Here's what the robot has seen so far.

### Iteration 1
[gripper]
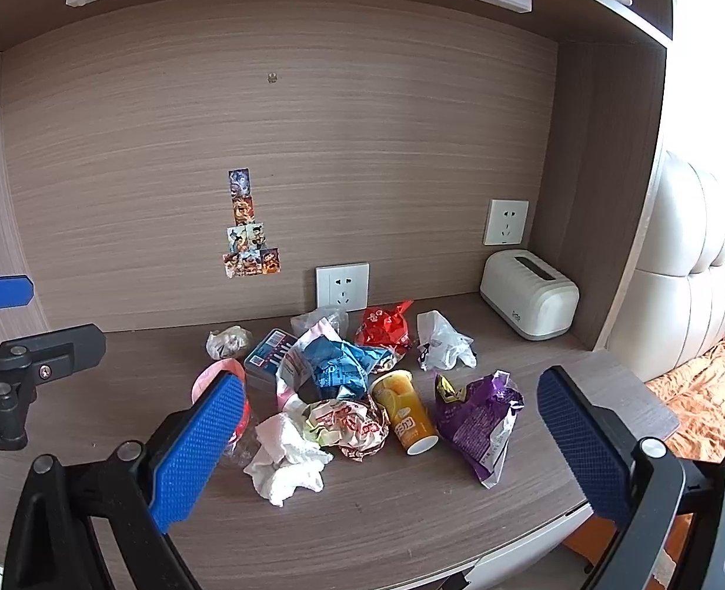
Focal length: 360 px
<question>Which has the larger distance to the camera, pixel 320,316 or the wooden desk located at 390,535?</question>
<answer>Pixel 320,316</answer>

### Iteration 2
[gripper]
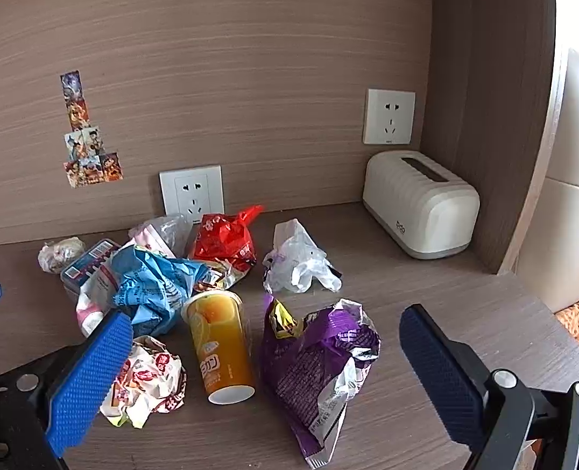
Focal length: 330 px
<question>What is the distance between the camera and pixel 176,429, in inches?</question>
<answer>About 8.5 inches</answer>

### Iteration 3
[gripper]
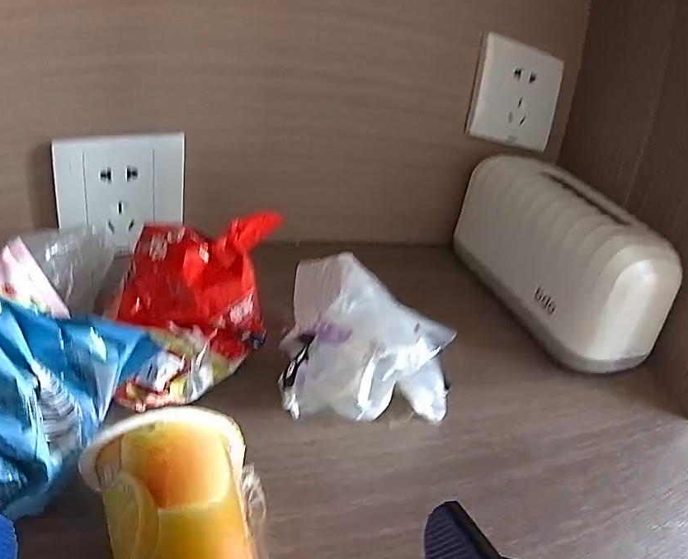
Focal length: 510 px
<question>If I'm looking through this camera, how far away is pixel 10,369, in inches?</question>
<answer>About 4.9 inches</answer>
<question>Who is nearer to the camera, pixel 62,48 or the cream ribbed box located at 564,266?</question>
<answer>Pixel 62,48</answer>
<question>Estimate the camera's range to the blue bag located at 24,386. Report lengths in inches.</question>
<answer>About 4.9 inches</answer>
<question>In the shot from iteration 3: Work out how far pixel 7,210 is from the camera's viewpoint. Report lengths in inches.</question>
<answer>About 11.2 inches</answer>

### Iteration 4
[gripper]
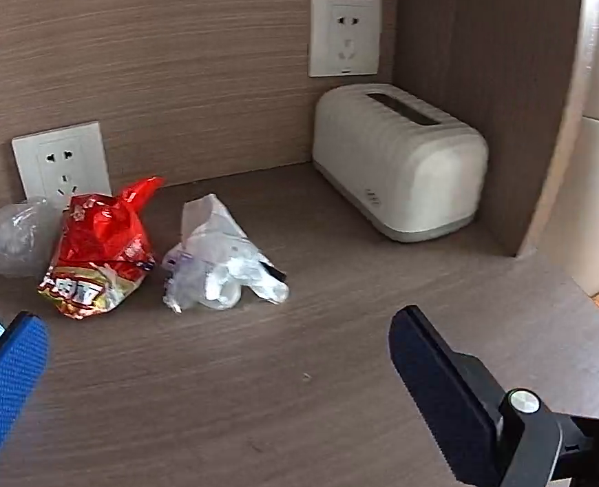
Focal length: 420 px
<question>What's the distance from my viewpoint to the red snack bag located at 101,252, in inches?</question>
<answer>About 10.5 inches</answer>
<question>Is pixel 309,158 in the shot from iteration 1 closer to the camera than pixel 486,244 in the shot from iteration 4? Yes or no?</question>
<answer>No</answer>
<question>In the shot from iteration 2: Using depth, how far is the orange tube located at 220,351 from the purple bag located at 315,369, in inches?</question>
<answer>About 3.0 inches</answer>
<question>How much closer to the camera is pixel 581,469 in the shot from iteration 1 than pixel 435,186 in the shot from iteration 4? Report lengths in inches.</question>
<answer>9.9 inches</answer>
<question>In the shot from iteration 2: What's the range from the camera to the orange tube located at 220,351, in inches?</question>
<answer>About 9.5 inches</answer>
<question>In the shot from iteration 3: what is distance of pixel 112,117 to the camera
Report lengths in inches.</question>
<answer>About 11.3 inches</answer>
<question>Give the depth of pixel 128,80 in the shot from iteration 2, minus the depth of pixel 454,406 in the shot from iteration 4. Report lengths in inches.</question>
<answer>10.3 inches</answer>
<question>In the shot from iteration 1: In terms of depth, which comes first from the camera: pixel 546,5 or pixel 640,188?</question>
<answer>Pixel 546,5</answer>
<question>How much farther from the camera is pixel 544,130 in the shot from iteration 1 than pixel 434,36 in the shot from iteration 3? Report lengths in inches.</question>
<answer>7.7 inches</answer>
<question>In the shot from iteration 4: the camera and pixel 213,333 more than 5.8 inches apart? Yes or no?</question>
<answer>Yes</answer>
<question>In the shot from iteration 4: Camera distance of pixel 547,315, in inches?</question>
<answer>About 11.9 inches</answer>
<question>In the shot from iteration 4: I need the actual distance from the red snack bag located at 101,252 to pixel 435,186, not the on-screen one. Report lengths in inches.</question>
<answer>About 10.2 inches</answer>
